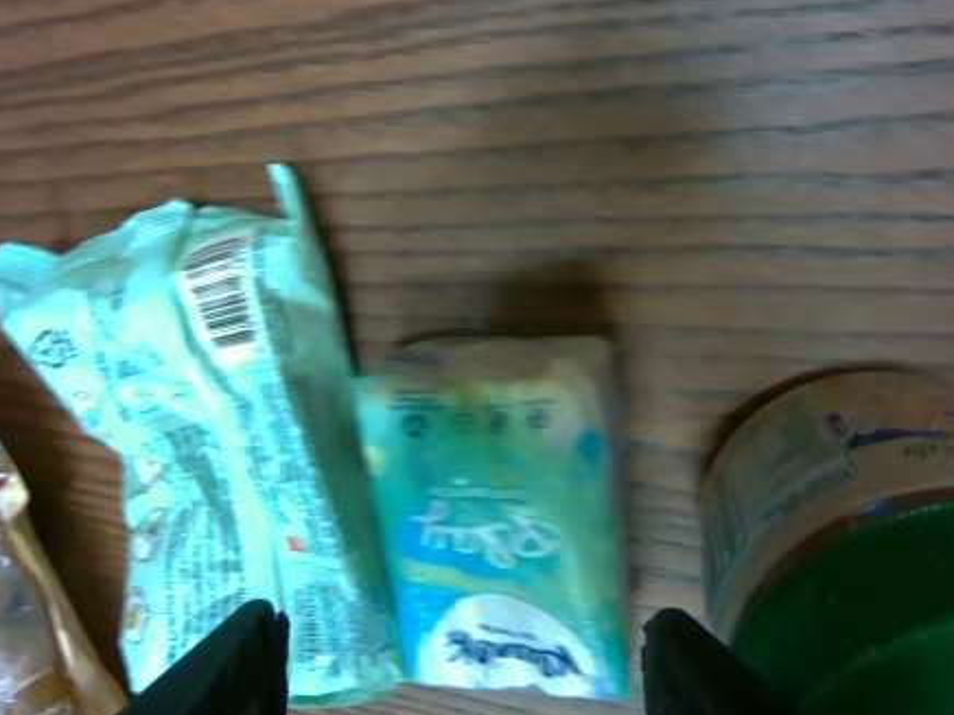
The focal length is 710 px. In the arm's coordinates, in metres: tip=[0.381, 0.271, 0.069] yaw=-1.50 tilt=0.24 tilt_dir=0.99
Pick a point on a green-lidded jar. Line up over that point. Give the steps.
Green-lidded jar: at (950, 595)
Spot straight below the gripper: (527, 502)
Gap right in the image ~ 0.052 m
Gap up in the image ~ 0.016 m (as if seen from straight overhead; perspective puts the point's pixel below the landing spot)
Image right, in the arm's axes = (cos(yaw), sin(yaw)) = (cos(-1.50), sin(-1.50)) = (0.071, -0.997)
Image up, in the arm's axes = (-sin(yaw), cos(yaw)) = (0.997, 0.071)
Move = gap right * image right + gap up * image up = 0.052 * (0.071, -0.997) + 0.016 * (0.997, 0.071) = (0.020, -0.051) m
New position = tip + move = (0.381, 0.271) + (0.020, -0.051) = (0.401, 0.220) m
Length of the move = sqrt(0.020**2 + (-0.051)**2) = 0.055 m
Lined up before moving (within 0.02 m)? 0.055 >= 0.02, so no
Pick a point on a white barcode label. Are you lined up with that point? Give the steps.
White barcode label: at (219, 285)
Spot straight below the gripper: (527, 502)
Gap right in the image ~ -0.065 m
Gap up in the image ~ 0.038 m
Image right, in the arm's axes = (cos(yaw), sin(yaw)) = (cos(-1.50), sin(-1.50)) = (0.071, -0.997)
Image up, in the arm's axes = (-sin(yaw), cos(yaw)) = (0.997, 0.071)
Move = gap right * image right + gap up * image up = -0.065 * (0.071, -0.997) + 0.038 * (0.997, 0.071) = (0.033, 0.068) m
New position = tip + move = (0.381, 0.271) + (0.033, 0.068) = (0.414, 0.339) m
Length of the move = sqrt(0.033**2 + 0.068**2) = 0.076 m
Lined up (within 0.02 m)? 0.076 >= 0.02, so no
